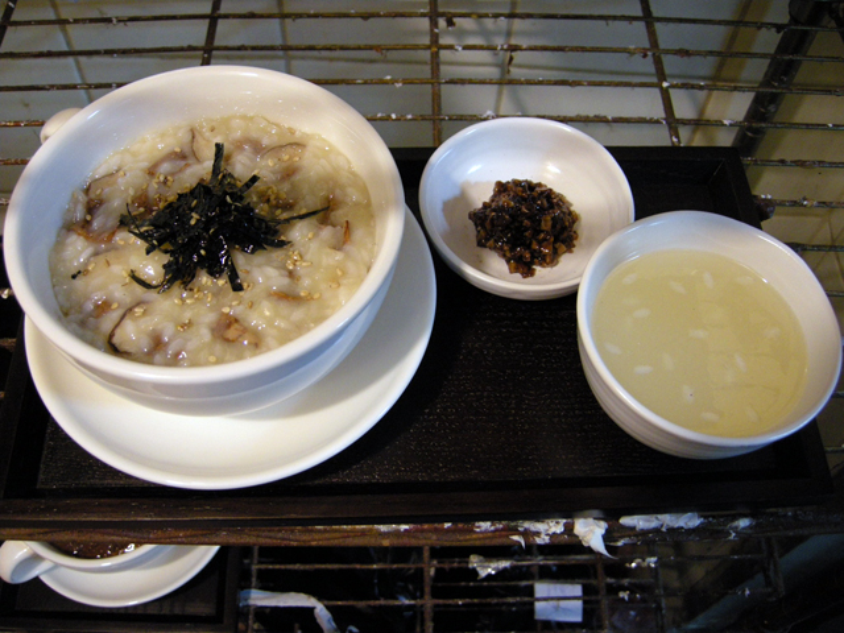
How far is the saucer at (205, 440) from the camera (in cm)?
37.5
